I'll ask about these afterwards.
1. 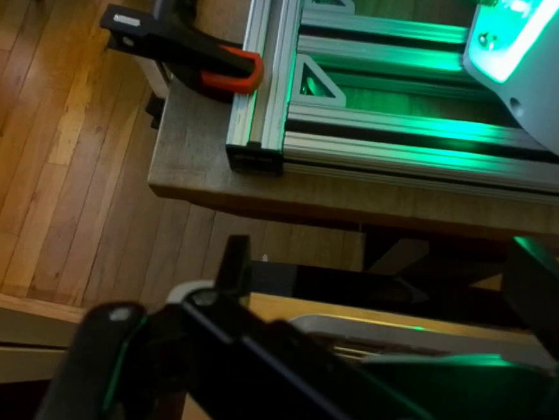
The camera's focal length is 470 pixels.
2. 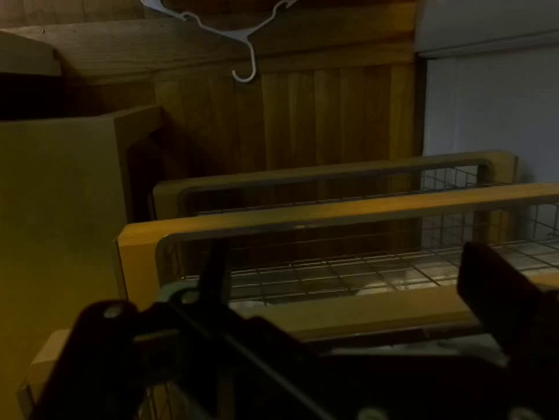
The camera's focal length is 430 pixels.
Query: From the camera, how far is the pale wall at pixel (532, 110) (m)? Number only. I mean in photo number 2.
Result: 0.732
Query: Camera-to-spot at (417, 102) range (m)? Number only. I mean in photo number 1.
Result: 0.353
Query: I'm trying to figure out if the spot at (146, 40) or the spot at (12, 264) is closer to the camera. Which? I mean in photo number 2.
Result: spot at (12, 264)
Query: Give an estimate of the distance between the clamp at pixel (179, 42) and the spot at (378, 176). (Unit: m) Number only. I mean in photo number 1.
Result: 0.159
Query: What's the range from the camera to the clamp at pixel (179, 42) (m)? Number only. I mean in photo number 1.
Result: 0.298
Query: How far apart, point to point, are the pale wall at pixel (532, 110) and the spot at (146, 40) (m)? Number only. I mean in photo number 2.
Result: 0.792
